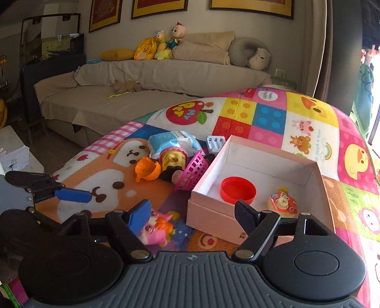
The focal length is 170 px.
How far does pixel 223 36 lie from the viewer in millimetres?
1134

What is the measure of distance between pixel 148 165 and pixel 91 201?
0.130 m

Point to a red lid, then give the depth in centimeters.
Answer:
[238,189], 31.4 centimeters

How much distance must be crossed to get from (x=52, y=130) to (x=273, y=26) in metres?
2.461

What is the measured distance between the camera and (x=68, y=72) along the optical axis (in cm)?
167.2

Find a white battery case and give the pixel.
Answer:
[215,142]

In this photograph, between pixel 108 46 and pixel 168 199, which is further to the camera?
pixel 108 46

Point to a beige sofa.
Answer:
[142, 90]

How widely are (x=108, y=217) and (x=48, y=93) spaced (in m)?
2.324

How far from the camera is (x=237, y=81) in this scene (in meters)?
1.118

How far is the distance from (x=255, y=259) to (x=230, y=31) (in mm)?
1569

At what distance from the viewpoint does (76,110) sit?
1081 millimetres

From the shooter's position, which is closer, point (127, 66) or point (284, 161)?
point (284, 161)

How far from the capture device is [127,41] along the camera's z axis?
1.563 m

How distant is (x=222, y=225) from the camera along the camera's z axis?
215 mm

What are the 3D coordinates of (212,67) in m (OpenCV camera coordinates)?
(0.145, -0.673, 1.160)

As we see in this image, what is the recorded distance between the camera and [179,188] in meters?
0.288

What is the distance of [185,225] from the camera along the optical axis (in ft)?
0.815

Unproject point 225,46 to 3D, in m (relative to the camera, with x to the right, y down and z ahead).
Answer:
(0.251, -0.870, 1.141)

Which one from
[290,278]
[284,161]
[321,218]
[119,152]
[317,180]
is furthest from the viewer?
[119,152]
